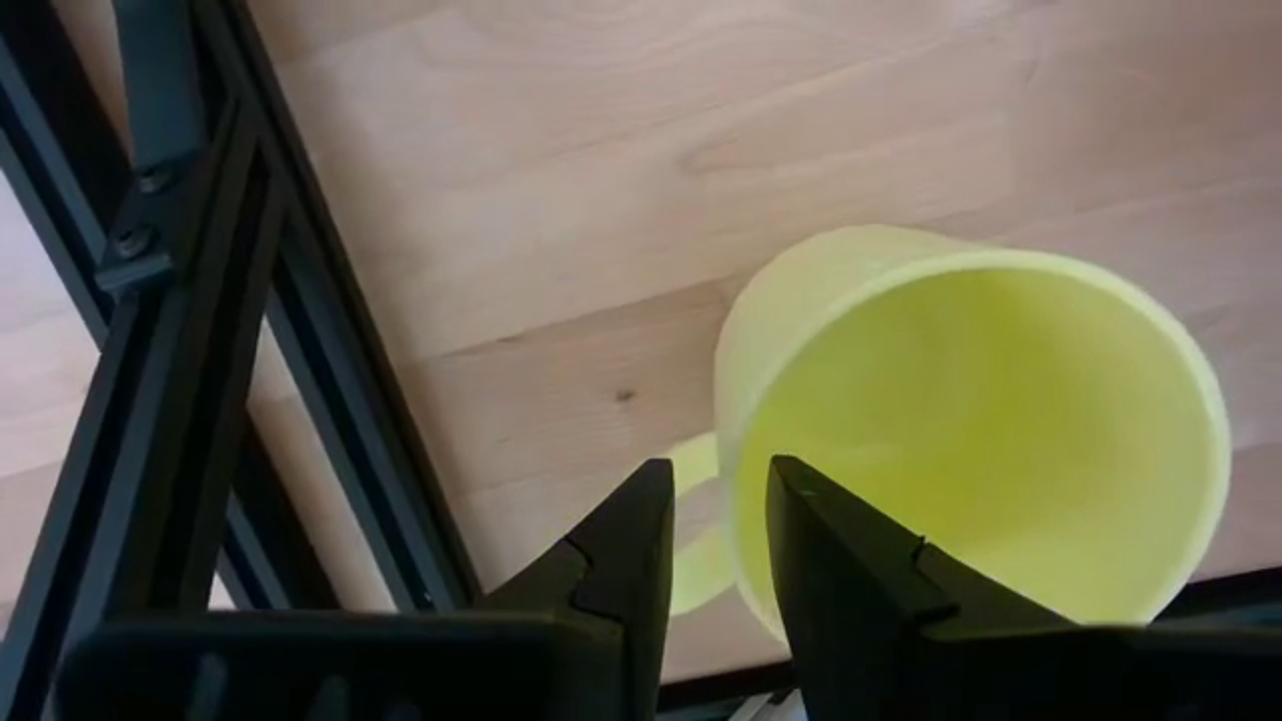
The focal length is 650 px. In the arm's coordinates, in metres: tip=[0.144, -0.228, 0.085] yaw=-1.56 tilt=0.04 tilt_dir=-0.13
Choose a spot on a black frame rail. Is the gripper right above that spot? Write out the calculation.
Black frame rail: at (301, 381)
Spot straight below the gripper: (678, 335)
Gap right in the picture ~ -0.116 m
Gap up in the picture ~ -0.012 m
Picture right, in the arm's axes = (cos(yaw), sin(yaw)) = (cos(-1.56), sin(-1.56)) = (0.011, -1.000)
Picture up, in the arm's axes = (-sin(yaw), cos(yaw)) = (1.000, 0.011)
Move = gap right * picture right + gap up * picture up = -0.116 * (0.011, -1.000) + (-0.012) * (1.000, 0.011) = (-0.013, 0.116) m
Goal = tip + move = (0.144, -0.228) + (-0.013, 0.116) = (0.131, -0.112) m
Length of the move = sqrt((-0.013)**2 + 0.116**2) = 0.117 m
Lined up (within 0.02 m)? 0.117 >= 0.02, so no
